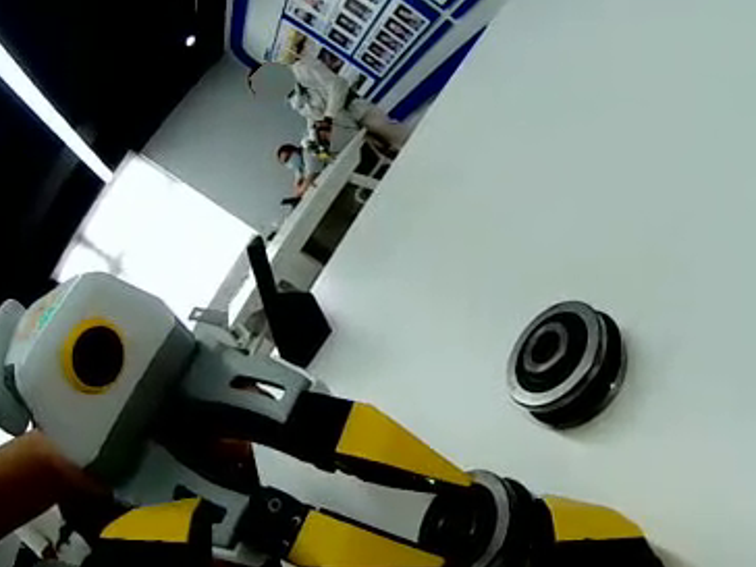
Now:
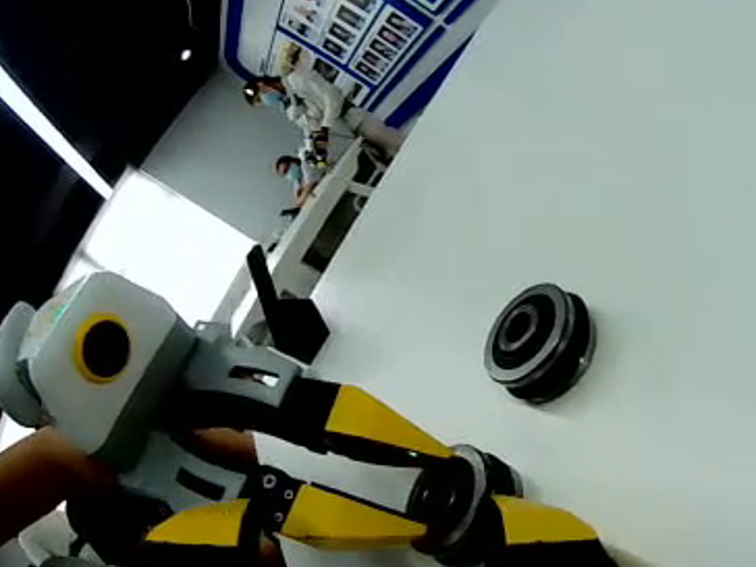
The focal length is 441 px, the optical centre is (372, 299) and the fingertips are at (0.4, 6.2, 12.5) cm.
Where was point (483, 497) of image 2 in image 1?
[508, 526]
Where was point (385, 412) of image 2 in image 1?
[400, 434]
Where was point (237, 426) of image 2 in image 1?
[237, 438]
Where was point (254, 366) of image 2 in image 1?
[257, 376]
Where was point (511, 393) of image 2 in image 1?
[536, 417]
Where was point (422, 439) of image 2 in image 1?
[440, 464]
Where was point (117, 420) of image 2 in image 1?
[110, 432]
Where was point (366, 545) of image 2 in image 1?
out of view
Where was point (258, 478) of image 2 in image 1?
[262, 501]
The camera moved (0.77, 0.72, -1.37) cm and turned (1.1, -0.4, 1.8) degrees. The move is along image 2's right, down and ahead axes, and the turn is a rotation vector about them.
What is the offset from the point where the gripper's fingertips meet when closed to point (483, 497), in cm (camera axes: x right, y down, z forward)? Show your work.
In image 1: (508, 526)
Lens distortion: too large to triangulate
Depth by eye ≈ 12.3 cm
Right of the camera ≈ 3.4 cm
Down from the camera ≈ 6.1 cm
From the fingertips = (right, down, depth) − fingertips = (3.4, 6.1, 12.3) − (0.4, 6.2, 12.5) = (3.0, -0.1, -0.2) cm
If I closed now, would that point be between the fingertips? maybe
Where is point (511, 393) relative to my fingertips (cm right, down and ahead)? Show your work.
In image 1: (536, 417)
Lens distortion: too large to triangulate
Depth by eye ≈ 15.4 cm
Right of the camera ≈ 5.1 cm
Down from the camera ≈ 3.5 cm
From the fingertips = (right, down, depth) − fingertips = (5.1, 3.5, 15.4) − (0.4, 6.2, 12.5) = (4.7, -2.7, 2.9) cm
If I closed now, would that point be between the fingertips? no
